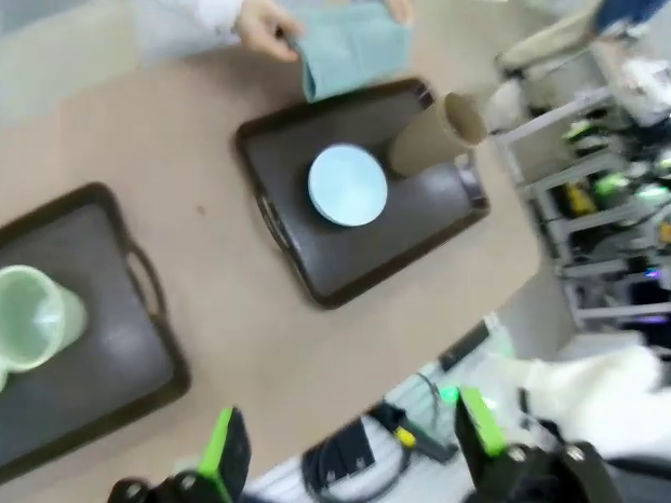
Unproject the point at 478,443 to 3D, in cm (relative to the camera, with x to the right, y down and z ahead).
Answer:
(4.2, 5.6, 10.1)

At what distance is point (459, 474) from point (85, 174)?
100.3 centimetres

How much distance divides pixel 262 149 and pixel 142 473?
0.486 m

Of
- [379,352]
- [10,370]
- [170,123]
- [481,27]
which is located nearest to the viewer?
[10,370]

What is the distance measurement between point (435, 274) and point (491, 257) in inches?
6.70

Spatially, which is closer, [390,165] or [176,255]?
[176,255]

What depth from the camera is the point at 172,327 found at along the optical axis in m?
0.466

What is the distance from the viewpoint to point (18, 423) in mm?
337

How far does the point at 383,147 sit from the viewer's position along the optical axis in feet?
2.129

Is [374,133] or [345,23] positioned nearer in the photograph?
[345,23]

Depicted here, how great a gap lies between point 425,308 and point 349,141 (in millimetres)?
317

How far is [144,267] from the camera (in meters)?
0.459

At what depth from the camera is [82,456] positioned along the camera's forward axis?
37.6cm

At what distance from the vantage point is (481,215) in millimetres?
721

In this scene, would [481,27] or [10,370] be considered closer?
[10,370]

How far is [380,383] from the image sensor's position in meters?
0.613

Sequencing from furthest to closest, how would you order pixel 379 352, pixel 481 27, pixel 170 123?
pixel 481 27, pixel 379 352, pixel 170 123

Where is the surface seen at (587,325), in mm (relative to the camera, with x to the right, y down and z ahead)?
(1634, 468, 2150)

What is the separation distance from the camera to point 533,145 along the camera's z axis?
221.7 centimetres

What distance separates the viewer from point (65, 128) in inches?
16.64

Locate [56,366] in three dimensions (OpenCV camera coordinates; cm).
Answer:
(-34.0, 13.9, 38.0)

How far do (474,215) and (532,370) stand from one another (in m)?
0.342

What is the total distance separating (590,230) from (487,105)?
38.52 inches
